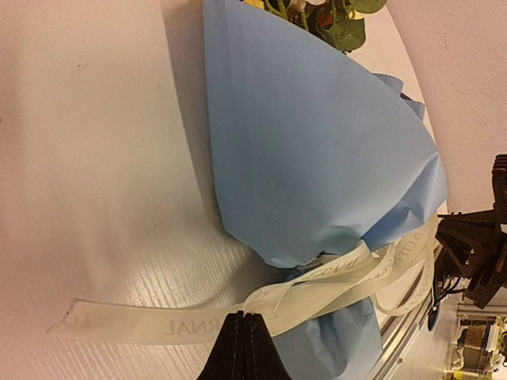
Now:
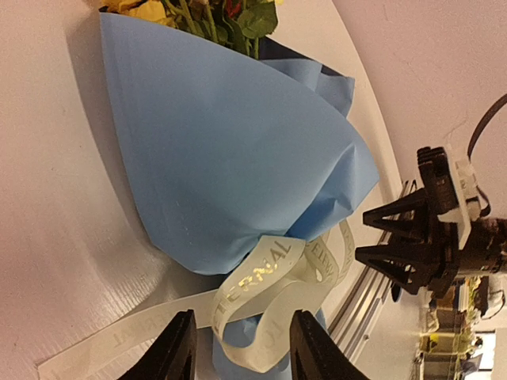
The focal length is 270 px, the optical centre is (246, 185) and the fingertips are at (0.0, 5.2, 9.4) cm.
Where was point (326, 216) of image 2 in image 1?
[399, 225]
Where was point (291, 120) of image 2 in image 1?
[389, 123]
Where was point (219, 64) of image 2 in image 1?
[328, 62]
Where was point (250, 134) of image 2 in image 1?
[354, 130]
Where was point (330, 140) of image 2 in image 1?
[420, 146]
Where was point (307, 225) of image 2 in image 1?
[380, 232]
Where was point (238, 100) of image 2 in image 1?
[346, 98]
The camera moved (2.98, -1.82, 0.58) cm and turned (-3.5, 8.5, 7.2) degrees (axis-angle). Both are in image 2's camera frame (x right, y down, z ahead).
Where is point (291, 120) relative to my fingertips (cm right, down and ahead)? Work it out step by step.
In image 1: (389, 123)
Lens distortion: too large to triangulate
Estimated depth ≈ 12.9 cm
Right of the camera = (x - centre x) * depth / focal length = (291 - 246) * 12.9 / 270 = 2.1 cm
Down from the camera = (y - centre y) * depth / focal length = (120 - 185) * 12.9 / 270 = -3.1 cm
From the fingertips = (right, down, depth) - fingertips = (2.1, -3.1, 12.9) - (0.0, 5.2, 9.4) = (2.1, -8.3, 3.5) cm
Between the fingers? no
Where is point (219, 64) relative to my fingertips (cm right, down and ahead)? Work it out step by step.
In image 1: (328, 62)
Lens distortion: too large to triangulate
Estimated depth ≈ 12.5 cm
Right of the camera ≈ -1.4 cm
Down from the camera ≈ -6.0 cm
From the fingertips = (right, down, depth) - fingertips = (-1.4, -6.0, 12.5) - (0.0, 5.2, 9.4) = (-1.4, -11.2, 3.1) cm
Between the fingers? no
